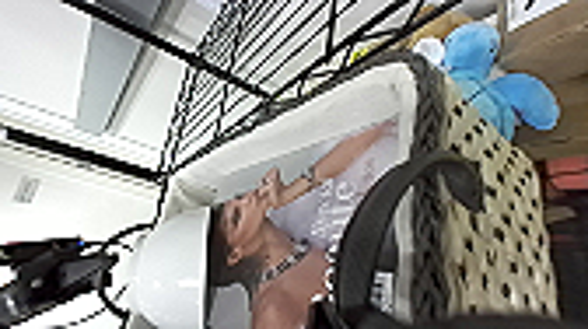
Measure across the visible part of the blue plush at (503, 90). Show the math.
Physical size ≈ 16.8 cm
Edges: (452, 33), (536, 127)
Size in the image = √((536 − 452)² + (127 − 33)²) = 126 px
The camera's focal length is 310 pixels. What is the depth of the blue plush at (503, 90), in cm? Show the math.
Distance = focal length × physical size ÷ size in the image = 310 × 16.8 ÷ 126 = 41.3 cm
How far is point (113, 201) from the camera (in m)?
2.44
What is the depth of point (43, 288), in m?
0.36
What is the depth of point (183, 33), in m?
0.79
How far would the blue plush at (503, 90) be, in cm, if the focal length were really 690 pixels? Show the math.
Distance = focal length × physical size ÷ size in the image = 690 × 16.8 ÷ 126 = 92.0 cm
